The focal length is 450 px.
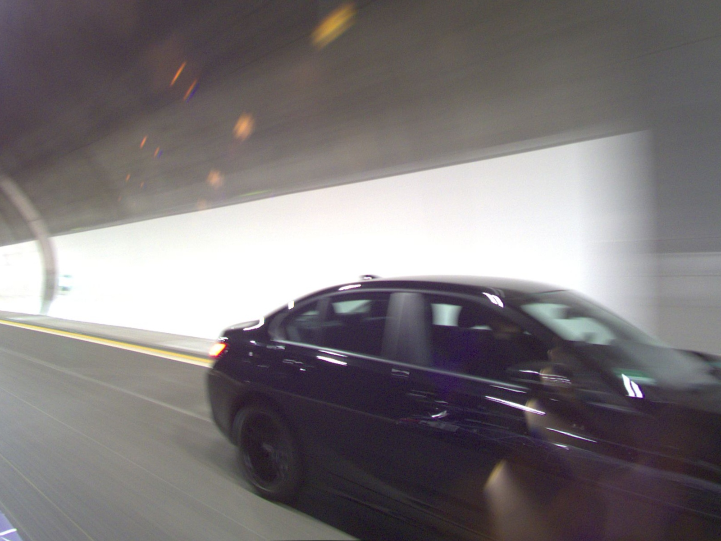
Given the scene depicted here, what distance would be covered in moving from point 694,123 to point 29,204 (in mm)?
19218

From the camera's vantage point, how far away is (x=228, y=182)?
947cm

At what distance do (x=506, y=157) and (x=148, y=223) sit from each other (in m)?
9.75

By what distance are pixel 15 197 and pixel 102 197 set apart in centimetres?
640

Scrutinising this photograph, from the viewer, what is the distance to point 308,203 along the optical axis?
8.45 meters

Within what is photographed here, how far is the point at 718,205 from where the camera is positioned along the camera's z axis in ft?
16.6

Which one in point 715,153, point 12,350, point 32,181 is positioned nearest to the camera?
point 715,153

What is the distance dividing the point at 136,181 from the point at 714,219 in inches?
459

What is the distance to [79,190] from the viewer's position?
13319 millimetres

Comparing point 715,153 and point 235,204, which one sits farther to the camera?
point 235,204

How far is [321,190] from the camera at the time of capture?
819cm

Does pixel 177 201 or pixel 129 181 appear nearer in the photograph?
pixel 177 201

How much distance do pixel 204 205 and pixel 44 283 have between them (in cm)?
1181

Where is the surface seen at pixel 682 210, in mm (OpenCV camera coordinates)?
(3524, -642, 5241)

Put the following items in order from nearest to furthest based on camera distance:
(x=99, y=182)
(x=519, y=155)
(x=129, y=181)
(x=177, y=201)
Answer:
(x=519, y=155) → (x=177, y=201) → (x=129, y=181) → (x=99, y=182)

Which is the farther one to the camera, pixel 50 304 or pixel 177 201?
pixel 50 304

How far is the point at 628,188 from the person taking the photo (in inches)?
216

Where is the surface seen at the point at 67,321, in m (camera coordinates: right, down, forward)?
(-10.22, 1.74, 14.96)

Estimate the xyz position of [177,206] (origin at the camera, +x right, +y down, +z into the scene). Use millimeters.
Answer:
(-4576, -1555, 10917)

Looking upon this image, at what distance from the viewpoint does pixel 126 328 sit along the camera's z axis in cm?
1267

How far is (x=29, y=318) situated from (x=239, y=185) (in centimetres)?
1279

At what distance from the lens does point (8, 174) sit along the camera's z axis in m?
15.0

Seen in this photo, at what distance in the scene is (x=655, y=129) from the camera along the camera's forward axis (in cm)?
526
